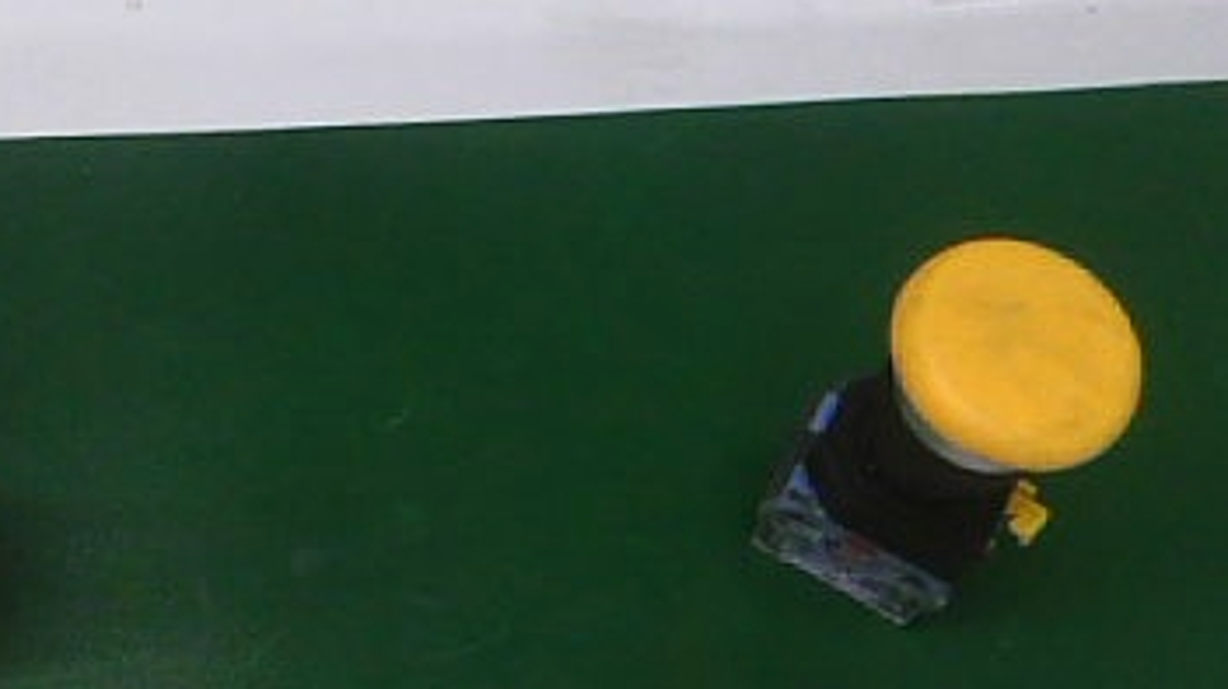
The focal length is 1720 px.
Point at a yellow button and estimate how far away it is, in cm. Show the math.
Location: (1012, 347)
Opposite edges: (893, 354), (1138, 354)
Apparent span = 1138 - 893 = 245 px
Physical span ≈ 3.6 cm
Depth = focal length × physical span / apparent span = 1720 × 3.6 / 245 = 25.3 cm
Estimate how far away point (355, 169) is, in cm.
34.2
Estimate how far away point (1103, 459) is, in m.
0.336
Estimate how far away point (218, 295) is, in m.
0.327
